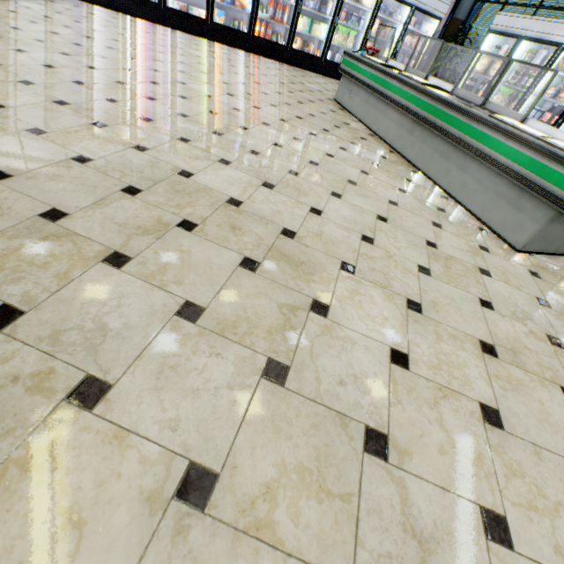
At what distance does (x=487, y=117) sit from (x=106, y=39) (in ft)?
17.4

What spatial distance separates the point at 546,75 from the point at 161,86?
765 centimetres

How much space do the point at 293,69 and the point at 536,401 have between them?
8.68 m

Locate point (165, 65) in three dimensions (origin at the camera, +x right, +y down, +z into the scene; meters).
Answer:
(-1.68, -3.11, 4.05)

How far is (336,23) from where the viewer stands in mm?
7254

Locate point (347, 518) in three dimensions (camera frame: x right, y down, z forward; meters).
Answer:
(0.20, 0.71, 0.84)

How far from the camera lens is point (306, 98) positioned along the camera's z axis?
5.13m

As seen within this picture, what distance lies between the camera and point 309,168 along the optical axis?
2.74 m

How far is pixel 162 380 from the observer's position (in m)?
0.98

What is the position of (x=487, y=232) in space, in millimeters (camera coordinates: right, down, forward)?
(2059, -498, 2822)

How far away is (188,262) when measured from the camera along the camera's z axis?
1413 mm

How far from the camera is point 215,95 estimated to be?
144 inches

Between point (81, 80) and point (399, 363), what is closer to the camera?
point (399, 363)

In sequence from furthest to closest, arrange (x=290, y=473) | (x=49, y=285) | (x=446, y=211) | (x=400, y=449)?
1. (x=446, y=211)
2. (x=49, y=285)
3. (x=400, y=449)
4. (x=290, y=473)

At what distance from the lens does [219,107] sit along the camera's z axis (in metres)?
3.34

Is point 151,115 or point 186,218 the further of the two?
point 151,115

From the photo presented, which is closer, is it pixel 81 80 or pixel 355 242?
pixel 355 242

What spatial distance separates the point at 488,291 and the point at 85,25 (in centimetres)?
665

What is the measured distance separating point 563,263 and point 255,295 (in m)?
3.24

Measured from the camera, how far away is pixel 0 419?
0.79 meters

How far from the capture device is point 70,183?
1602 millimetres

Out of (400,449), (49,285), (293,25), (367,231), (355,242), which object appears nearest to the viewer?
(400,449)

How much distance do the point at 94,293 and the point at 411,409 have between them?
1.38 meters
